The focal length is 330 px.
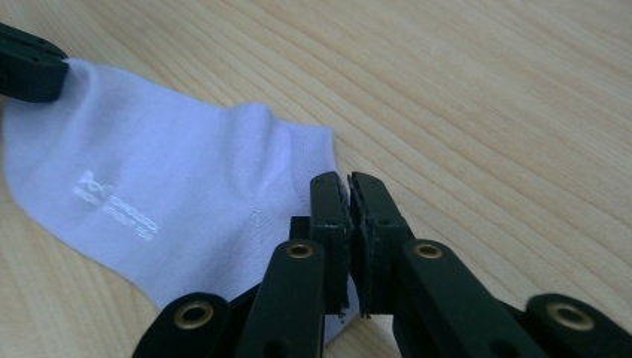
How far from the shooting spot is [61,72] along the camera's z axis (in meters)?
0.14

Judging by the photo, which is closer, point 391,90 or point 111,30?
point 391,90

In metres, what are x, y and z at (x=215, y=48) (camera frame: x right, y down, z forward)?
(-0.055, -0.072, 0.178)

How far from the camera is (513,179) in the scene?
0.415 ft

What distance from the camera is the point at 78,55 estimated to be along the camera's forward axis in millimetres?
183

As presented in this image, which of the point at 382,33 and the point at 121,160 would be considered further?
the point at 382,33

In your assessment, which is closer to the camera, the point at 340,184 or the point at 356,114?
the point at 340,184

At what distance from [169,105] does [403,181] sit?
0.11 metres

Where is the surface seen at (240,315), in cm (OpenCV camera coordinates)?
(-1.4, 2.6, 6.0)

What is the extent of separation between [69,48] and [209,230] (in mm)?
170

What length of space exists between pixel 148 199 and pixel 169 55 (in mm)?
102

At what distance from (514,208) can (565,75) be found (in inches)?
3.17

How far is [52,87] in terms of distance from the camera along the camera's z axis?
0.14m

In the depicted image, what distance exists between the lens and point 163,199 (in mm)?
111

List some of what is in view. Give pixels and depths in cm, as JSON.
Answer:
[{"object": "sock", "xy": [163, 194], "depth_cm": 11.2}]

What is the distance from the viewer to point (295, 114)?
0.494ft

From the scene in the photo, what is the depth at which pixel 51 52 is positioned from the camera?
14.8 centimetres

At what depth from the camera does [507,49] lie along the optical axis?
16.3 centimetres
